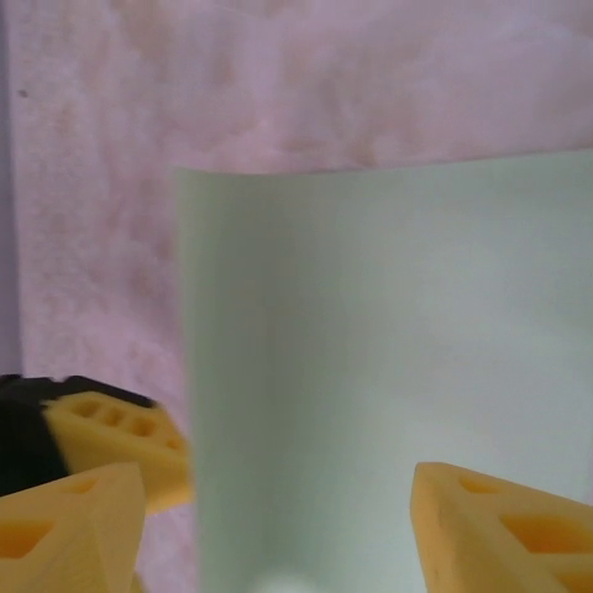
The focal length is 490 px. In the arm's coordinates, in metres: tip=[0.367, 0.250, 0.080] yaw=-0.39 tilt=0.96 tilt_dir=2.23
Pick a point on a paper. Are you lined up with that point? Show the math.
Paper: pixel (383, 321)
Spot straight below the gripper: (472, 419)
Gap right in the image ≈ -0.031 m
Gap up in the image ≈ 0.026 m
Image right, in the arm's axes = (cos(yaw), sin(yaw)) = (cos(-0.39), sin(-0.39)) = (0.925, -0.380)
Image up, in the arm's axes = (-sin(yaw), cos(yaw)) = (0.380, 0.925)
Move = gap right × image right + gap up × image up = -0.031 × (0.925, -0.380) + 0.026 × (0.380, 0.925) = (-0.019, 0.036) m
Target = tip + move = (0.367, 0.250) + (-0.019, 0.036) = (0.348, 0.286) m
Distance to move = √((-0.019)² + 0.036²) = 0.041 m
Lined up (within 0.02 m)? 0.041 ≥ 0.02, so no
